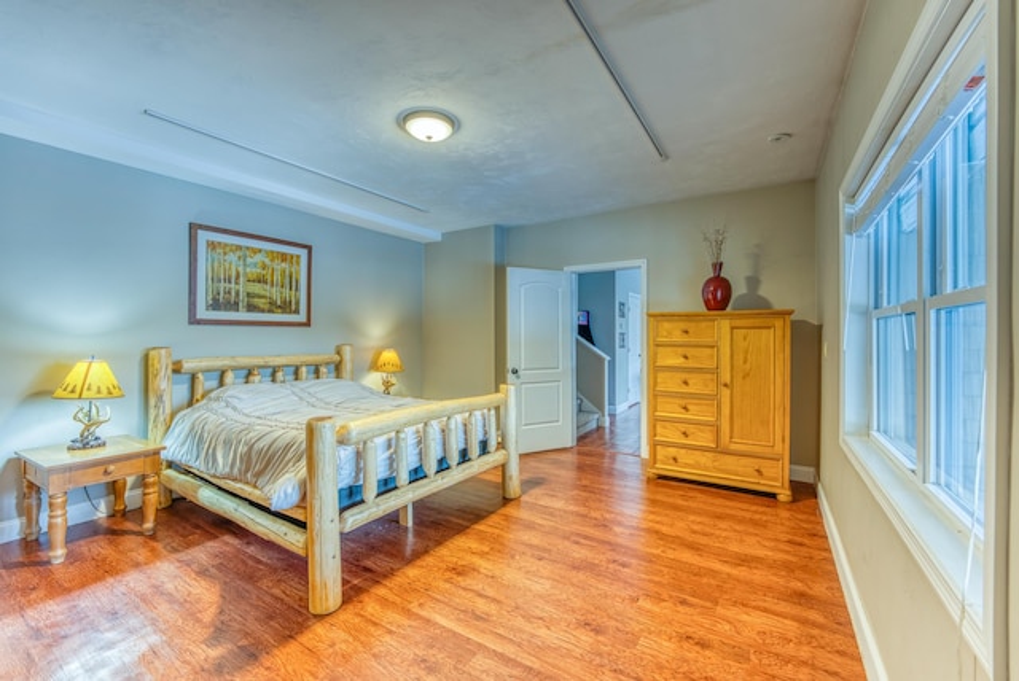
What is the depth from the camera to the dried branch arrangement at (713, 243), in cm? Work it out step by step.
Opposite edges: (714, 228), (714, 263)
Actual size across the line of sight ≈ 30.5 cm
Apparent size = 263 − 228 = 35 px
Focal length ≈ 450 px
Distance from the camera = focal length × actual size / apparent size = 450 × 30.5 / 35 = 392.1 cm
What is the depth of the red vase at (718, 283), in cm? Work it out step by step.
Opposite edges: (717, 261), (717, 311)
Actual size across the line of sight ≈ 40.4 cm
Apparent size = 311 − 261 = 50 px
Distance from the camera = focal length × actual size / apparent size = 450 × 40.4 / 50 = 363.6 cm
